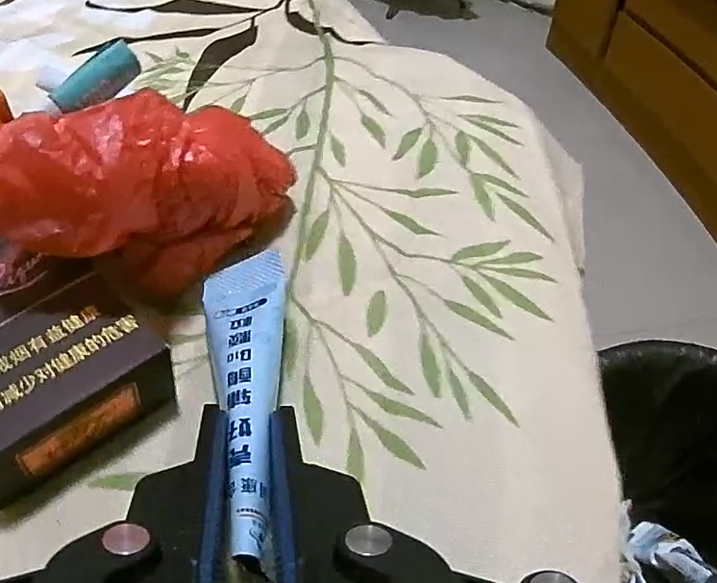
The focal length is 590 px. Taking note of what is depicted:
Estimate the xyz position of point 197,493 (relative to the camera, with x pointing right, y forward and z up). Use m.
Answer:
(-0.025, 0.090, -0.033)

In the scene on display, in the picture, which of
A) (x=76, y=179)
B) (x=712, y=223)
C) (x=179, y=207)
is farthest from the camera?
(x=712, y=223)

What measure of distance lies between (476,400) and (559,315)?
4.4 cm

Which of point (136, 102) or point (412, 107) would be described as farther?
point (412, 107)

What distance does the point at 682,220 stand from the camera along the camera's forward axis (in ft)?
4.11

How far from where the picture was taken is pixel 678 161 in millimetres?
1296

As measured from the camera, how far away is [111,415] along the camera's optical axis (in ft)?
0.41

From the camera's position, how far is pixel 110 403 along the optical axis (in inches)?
4.88

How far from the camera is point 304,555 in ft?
0.26

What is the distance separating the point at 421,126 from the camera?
23.9 cm

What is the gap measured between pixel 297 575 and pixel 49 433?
0.230ft

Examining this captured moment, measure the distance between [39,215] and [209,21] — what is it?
0.26 metres

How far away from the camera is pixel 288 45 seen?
29.5 cm

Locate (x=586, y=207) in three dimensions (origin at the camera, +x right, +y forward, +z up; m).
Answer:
(0.506, 1.229, 0.178)

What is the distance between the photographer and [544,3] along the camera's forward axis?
6.490ft

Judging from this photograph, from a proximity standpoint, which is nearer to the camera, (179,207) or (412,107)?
(179,207)

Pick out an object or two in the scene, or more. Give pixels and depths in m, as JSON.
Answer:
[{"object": "dark rectangular box", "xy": [28, 333], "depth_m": 0.125}, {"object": "flat pale-blue printed tube", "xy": [244, 380], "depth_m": 0.123}, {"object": "floral bed cover", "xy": [443, 198], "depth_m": 0.206}, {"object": "crumpled red plastic bag", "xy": [125, 184], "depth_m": 0.123}]

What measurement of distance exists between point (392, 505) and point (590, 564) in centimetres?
5.3
